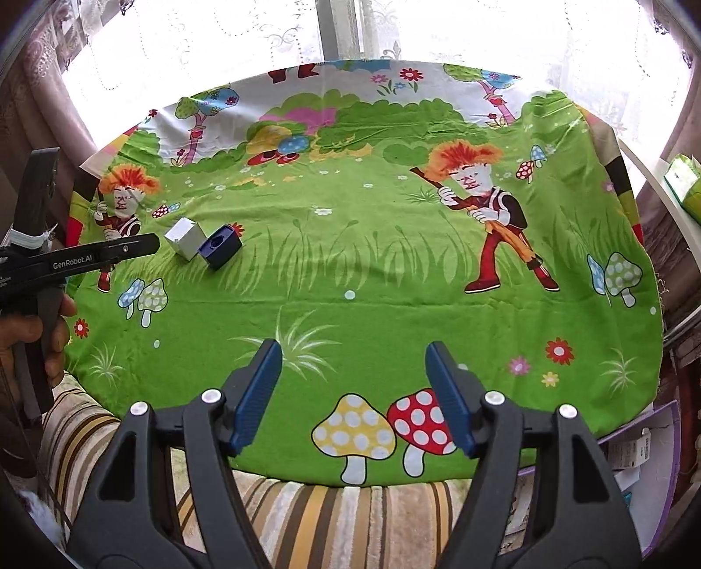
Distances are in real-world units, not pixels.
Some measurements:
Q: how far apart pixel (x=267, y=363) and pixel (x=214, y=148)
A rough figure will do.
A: 50 cm
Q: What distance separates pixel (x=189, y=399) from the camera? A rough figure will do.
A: 20 cm
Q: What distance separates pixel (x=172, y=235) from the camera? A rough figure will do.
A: 29 cm
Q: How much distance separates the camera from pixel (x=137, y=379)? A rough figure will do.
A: 21 cm
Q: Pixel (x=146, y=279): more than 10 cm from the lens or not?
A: Yes
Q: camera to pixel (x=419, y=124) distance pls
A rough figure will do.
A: 39 cm
